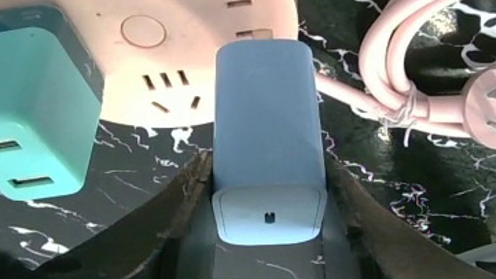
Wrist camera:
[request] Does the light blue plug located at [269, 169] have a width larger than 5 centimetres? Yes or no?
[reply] No
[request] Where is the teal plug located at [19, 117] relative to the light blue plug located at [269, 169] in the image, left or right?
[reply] Left
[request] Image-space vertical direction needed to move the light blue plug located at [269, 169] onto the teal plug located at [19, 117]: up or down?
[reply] Up
